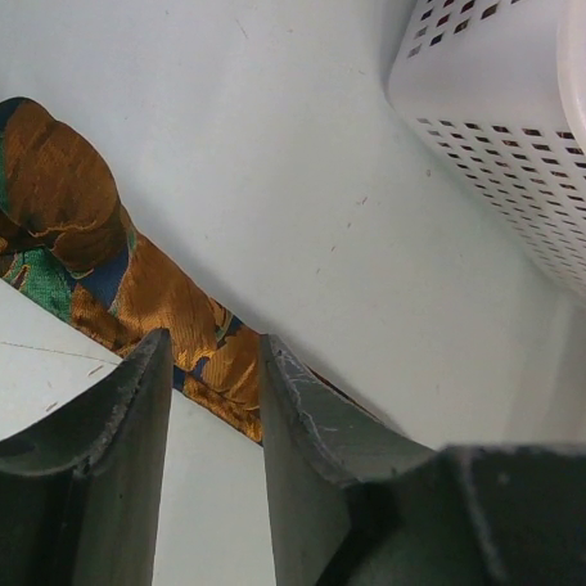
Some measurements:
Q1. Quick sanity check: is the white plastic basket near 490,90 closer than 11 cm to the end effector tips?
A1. Nope.

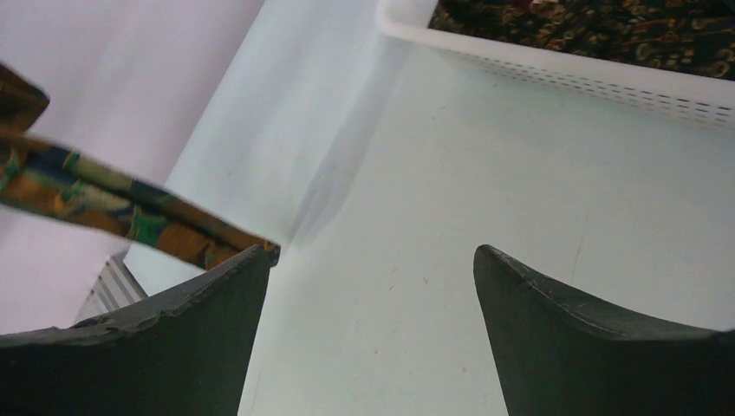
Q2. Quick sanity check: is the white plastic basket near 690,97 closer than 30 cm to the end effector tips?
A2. Yep.

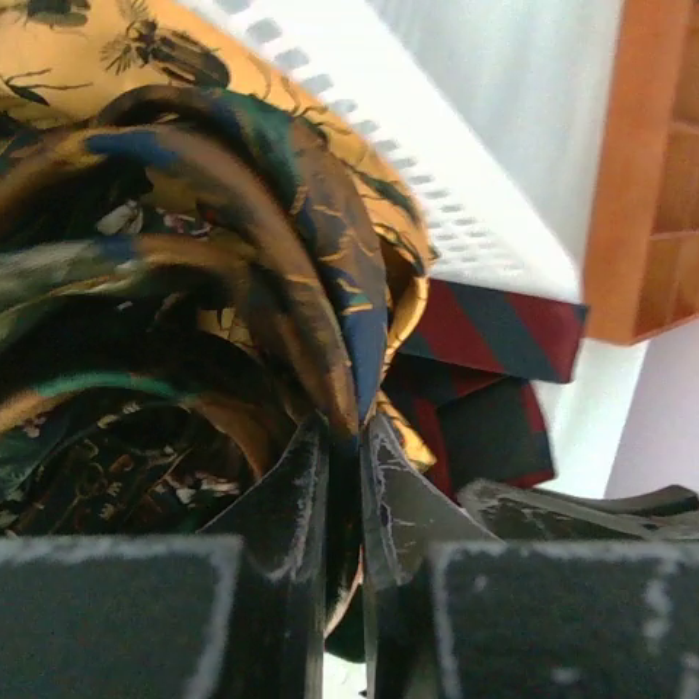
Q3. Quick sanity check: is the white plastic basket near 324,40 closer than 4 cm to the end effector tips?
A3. Nope.

